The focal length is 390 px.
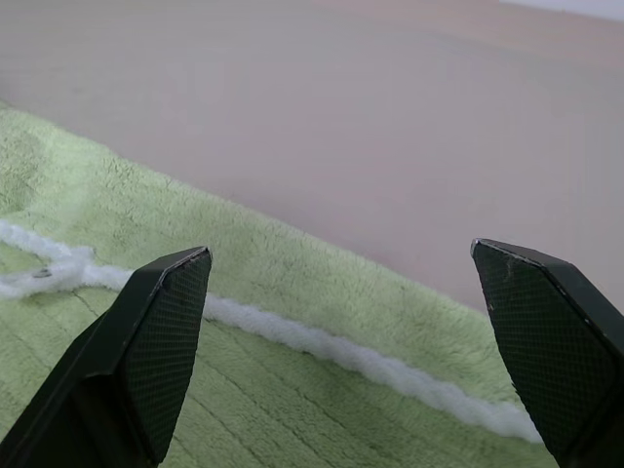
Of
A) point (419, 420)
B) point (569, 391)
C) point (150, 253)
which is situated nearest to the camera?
point (569, 391)

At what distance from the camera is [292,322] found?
0.481 ft

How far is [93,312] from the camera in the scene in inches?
5.98

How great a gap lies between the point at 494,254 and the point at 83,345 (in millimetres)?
87

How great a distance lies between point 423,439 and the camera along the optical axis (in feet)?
0.393

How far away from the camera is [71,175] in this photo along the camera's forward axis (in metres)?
0.202

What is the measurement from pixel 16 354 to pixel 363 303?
0.130m

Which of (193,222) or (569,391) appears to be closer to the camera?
(569,391)

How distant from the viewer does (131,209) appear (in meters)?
0.187

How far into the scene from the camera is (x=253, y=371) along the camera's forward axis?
13.6 centimetres

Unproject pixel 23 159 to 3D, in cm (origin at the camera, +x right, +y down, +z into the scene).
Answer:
(-15.5, -4.1, 20.7)

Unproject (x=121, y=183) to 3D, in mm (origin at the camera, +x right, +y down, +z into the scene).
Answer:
(-98, -26, 201)

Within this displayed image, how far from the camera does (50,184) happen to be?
198 millimetres

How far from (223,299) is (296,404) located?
0.050m

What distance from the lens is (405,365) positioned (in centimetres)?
13.4

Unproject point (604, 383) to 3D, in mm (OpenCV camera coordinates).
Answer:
(46, 23, 59)

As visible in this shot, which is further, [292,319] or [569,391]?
[292,319]

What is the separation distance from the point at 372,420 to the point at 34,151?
0.221 m

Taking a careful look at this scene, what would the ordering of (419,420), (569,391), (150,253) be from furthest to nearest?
(150,253), (419,420), (569,391)

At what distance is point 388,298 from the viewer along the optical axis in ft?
0.501

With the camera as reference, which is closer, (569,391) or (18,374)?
(569,391)

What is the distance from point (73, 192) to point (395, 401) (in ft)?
0.590
